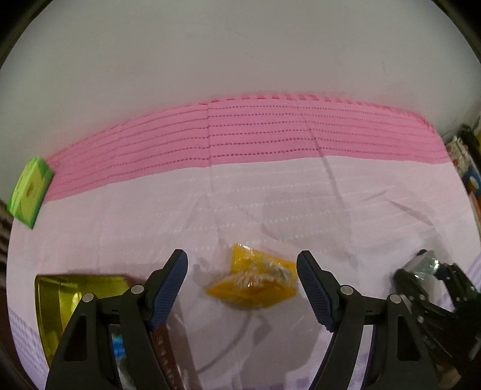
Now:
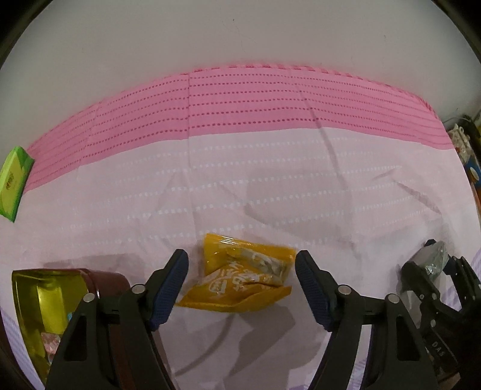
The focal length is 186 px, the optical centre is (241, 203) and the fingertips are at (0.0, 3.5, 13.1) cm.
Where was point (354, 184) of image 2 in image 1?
[351, 204]
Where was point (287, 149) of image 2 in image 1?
[294, 176]
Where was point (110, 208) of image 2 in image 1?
[141, 223]
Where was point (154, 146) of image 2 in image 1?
[180, 171]
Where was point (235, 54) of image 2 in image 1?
[248, 86]
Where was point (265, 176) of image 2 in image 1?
[276, 199]
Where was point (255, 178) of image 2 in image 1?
[268, 201]
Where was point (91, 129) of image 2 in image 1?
[116, 150]
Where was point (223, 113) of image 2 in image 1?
[240, 144]
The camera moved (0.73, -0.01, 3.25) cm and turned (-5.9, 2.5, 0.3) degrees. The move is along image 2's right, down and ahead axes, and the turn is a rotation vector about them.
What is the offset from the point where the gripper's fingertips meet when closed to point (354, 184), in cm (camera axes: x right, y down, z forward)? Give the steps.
Match in image 1: (351, 204)
Lens distortion: noticeable, but triangulation still works here
Corrected for the turn = (351, 204) rotated by (5.9, -2.5, -0.3) degrees = (341, 184)
Shift in x = 341 - 354 = -13 px
Pixels from centre = 341 - 241 = 100 px
Depth = (focal length * move right - pixels from centre * move ahead) / shift = (186 * 0.73 - 100 * 3.25) / (-13) = (135.78 - 325) / (-13) = -189.22 / (-13) = 14.6 cm
Right of the camera ≈ 10.3 cm
Down from the camera ≈ -1.7 cm
Offset = (right, down, depth) - fingertips = (10.3, -1.7, 14.6) - (0.0, 3.5, 13.1) = (10.3, -5.2, 1.5) cm
Would the fingertips close on that exact spot? no
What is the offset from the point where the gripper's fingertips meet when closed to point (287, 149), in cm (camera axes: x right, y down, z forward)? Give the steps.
Match in image 1: (294, 176)
Lens distortion: small
Corrected for the turn = (294, 176) rotated by (5.9, -2.5, -0.3) degrees = (286, 156)
Shift in y = 156 - 149 = 7 px, too small to triangulate
Depth by eye ≈ 15.8 cm
Right of the camera ≈ 4.1 cm
Down from the camera ≈ -4.8 cm
Offset = (right, down, depth) - fingertips = (4.1, -4.8, 15.8) - (0.0, 3.5, 13.1) = (4.1, -8.3, 2.7) cm
Would the fingertips close on that exact spot? no
